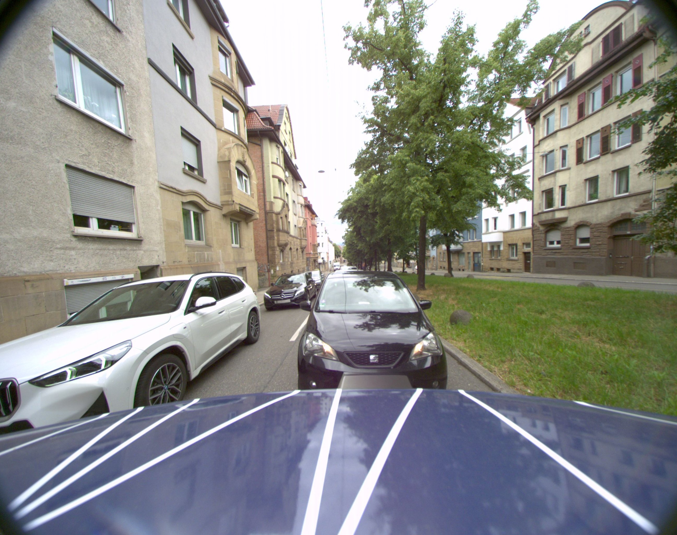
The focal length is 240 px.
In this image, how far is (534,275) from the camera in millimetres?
21037

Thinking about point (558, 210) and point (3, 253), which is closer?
point (3, 253)

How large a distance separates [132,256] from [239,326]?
220 inches

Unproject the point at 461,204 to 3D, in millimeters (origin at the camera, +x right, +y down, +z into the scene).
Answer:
(3980, -2136, 7808)

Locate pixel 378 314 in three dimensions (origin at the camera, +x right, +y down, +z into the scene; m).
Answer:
(0.65, 0.75, 4.05)

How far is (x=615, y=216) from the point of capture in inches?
633

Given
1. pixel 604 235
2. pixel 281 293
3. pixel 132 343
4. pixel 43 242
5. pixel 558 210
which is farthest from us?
pixel 558 210

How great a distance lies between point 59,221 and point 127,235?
208 centimetres

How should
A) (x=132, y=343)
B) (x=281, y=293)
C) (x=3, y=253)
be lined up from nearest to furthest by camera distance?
(x=132, y=343) → (x=3, y=253) → (x=281, y=293)

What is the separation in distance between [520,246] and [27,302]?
32416 millimetres

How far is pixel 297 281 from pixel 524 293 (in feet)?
33.1

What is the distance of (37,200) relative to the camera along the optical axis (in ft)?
17.0

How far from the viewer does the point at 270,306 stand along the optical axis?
364 inches

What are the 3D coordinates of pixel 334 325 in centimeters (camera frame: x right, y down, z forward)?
(-6, 68, 289)

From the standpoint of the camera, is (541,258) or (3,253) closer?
(3,253)

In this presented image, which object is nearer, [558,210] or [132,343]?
[132,343]

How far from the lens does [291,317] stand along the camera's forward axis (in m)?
8.47

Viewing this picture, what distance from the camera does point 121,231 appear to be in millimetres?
7540

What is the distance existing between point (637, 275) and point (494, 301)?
15928 millimetres

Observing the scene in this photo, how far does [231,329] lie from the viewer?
4254 millimetres

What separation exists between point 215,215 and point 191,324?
35.3ft

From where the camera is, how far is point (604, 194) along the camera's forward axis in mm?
16674

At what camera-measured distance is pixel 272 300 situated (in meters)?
9.30
